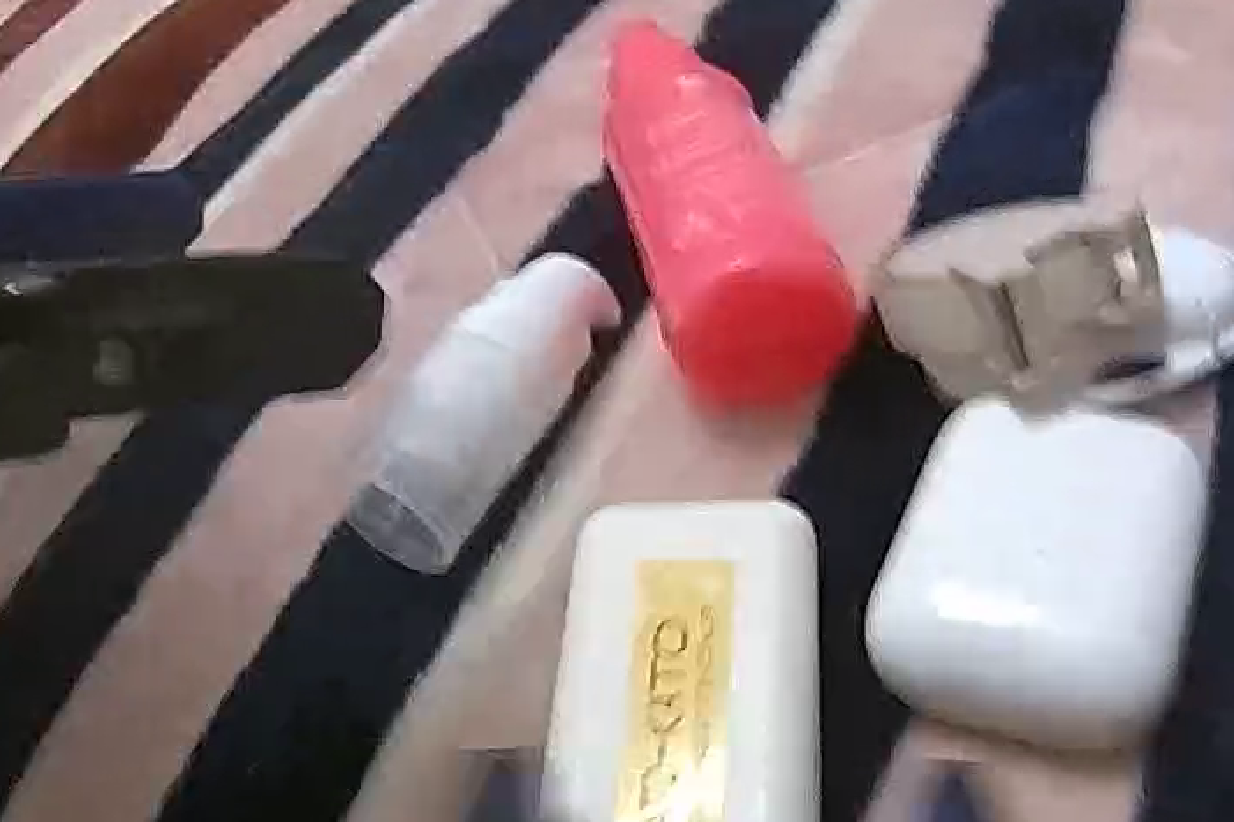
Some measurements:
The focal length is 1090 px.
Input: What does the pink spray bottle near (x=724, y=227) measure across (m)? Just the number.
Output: 0.032
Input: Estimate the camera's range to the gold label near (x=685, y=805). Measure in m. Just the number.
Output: 0.126
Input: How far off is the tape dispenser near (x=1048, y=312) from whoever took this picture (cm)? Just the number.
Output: 15.2
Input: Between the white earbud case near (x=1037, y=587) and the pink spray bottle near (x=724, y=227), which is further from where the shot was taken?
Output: pink spray bottle
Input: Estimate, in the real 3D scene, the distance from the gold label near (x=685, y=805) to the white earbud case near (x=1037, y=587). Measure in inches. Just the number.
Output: 2.1
